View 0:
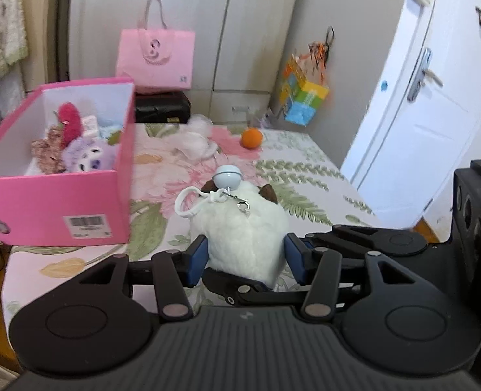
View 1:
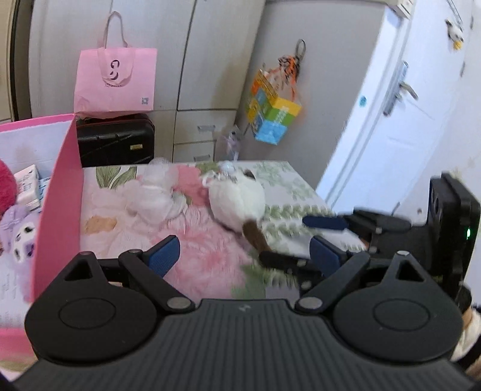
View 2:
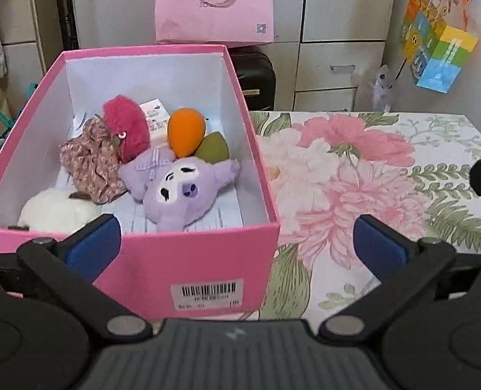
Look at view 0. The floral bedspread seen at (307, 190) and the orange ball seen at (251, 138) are 14.8 cm apart.
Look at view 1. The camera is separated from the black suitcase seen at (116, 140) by 69.5 cm.
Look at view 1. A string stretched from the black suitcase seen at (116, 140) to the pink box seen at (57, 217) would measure 65.0 cm.
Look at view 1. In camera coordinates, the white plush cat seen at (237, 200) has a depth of 26.6 cm.
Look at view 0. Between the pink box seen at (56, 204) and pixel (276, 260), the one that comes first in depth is pixel (276, 260).
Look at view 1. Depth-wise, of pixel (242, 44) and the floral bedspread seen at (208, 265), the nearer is the floral bedspread seen at (208, 265).
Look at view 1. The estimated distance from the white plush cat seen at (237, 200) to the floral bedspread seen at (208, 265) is 8.5 cm.
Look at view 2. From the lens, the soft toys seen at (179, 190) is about 33.6 cm away.
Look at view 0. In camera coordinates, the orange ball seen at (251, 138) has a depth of 46.4 cm.
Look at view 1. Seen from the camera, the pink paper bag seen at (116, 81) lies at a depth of 65.3 cm.
